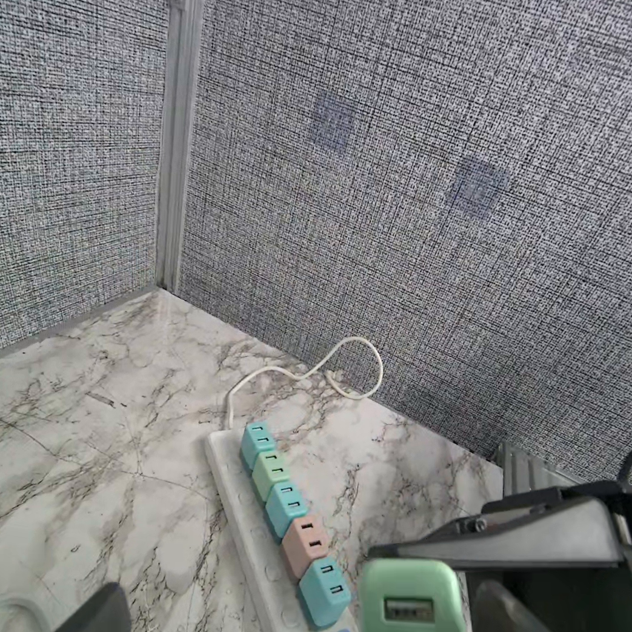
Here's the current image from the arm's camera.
How far to the side of the end effector does the long white power strip at <263, 571> lie?
Answer:
1.1 inches left.
depth of the long white power strip at <263, 571>
Answer:
15.3 inches.
